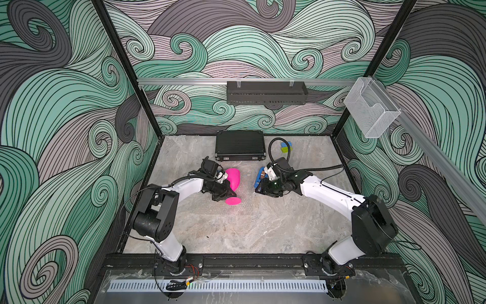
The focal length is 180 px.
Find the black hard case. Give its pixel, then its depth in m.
(227, 148), 1.107 m
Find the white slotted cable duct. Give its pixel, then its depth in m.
(196, 286), 0.711 m
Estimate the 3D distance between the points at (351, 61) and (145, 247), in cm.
129.9
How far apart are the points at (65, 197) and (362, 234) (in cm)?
88.1
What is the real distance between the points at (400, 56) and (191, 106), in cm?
104.1
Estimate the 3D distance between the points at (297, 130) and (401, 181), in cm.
61.8
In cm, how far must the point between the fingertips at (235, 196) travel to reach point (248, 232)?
17.0
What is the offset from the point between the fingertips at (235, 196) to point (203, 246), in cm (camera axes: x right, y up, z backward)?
-13.8, -19.6, 8.5
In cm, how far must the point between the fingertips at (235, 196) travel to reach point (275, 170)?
27.4
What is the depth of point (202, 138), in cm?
122.5
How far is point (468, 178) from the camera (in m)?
0.546
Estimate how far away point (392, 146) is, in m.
0.818
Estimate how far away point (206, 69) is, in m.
0.951
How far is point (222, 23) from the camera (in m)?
0.797
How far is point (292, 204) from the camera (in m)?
0.926
